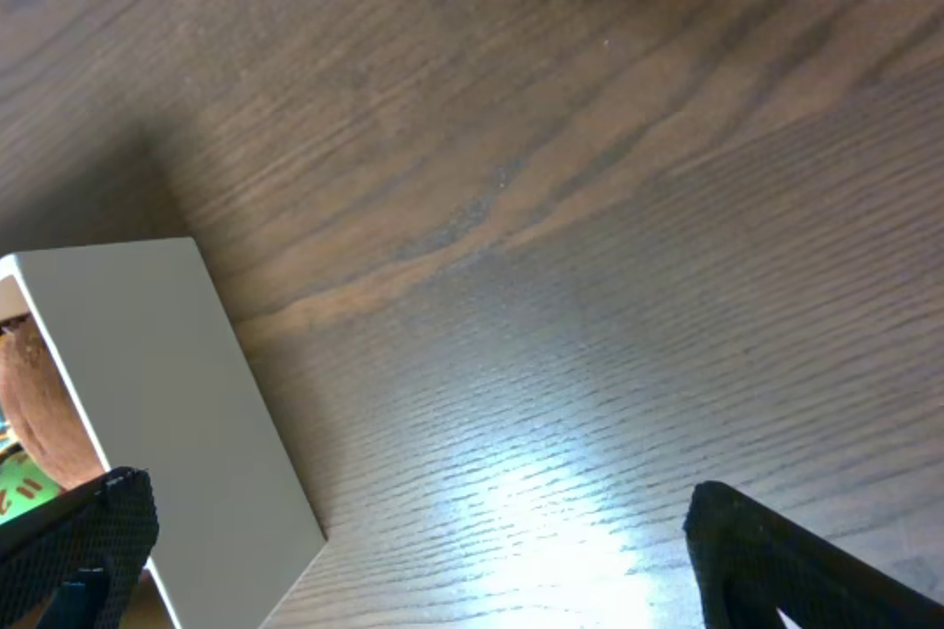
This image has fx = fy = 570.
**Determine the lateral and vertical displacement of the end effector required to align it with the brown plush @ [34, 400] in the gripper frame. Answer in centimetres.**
left by 16.2 centimetres and down by 6.1 centimetres

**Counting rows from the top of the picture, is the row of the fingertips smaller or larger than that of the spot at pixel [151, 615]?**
smaller

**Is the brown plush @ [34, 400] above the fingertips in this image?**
yes

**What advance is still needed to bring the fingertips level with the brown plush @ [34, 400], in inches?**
5.0 inches

